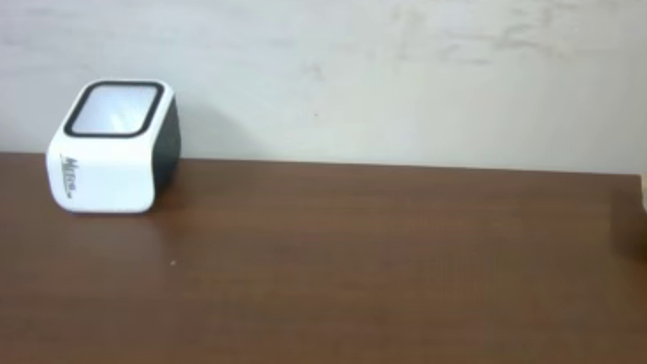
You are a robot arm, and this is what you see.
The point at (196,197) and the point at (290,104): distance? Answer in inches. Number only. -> 5.6
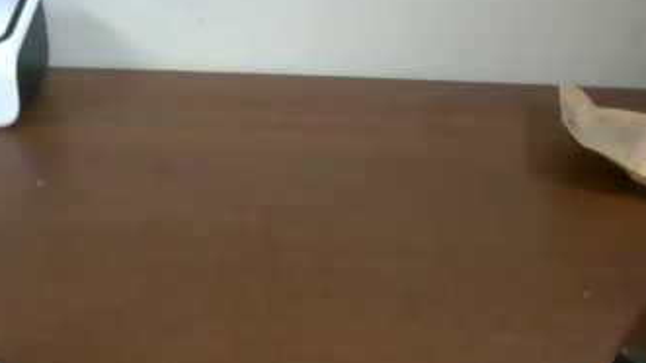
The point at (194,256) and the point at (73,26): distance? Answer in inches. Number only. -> 13.2
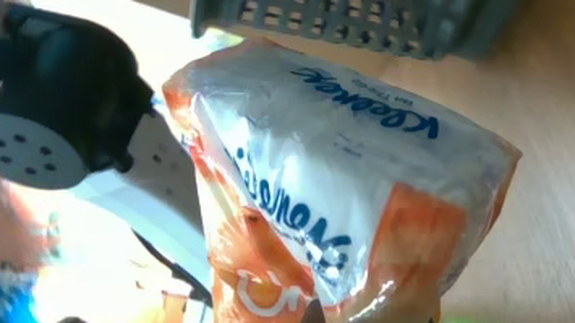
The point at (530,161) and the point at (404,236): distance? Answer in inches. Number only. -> 13.7
